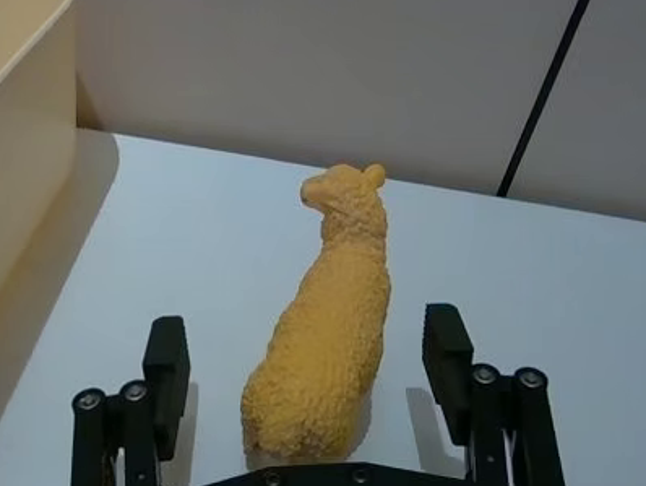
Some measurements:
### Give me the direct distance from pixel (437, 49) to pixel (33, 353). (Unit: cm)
Roughly 18.1cm.

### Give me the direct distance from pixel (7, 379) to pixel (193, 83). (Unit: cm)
Roughly 14.1cm.

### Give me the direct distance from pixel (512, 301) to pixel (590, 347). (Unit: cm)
Roughly 3.1cm.

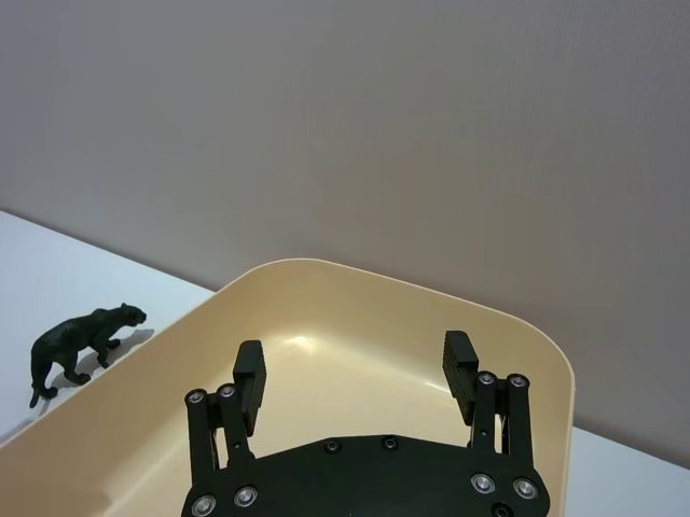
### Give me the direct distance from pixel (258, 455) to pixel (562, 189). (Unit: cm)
Roughly 26.3cm.

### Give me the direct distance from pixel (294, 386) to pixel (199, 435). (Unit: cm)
Roughly 21.3cm.

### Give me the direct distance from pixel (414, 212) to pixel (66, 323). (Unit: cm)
Roughly 28.3cm.

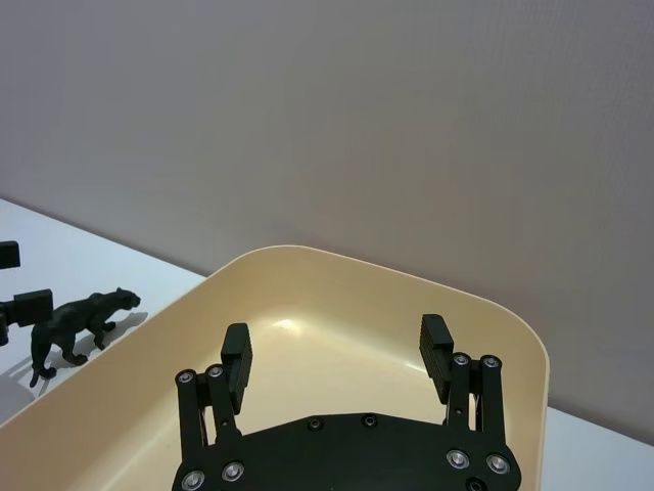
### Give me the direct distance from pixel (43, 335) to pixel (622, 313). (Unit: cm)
Roughly 41.6cm.

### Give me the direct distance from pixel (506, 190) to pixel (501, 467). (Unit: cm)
Roughly 18.8cm.

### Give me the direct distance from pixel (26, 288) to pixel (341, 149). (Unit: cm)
Roughly 40.2cm.

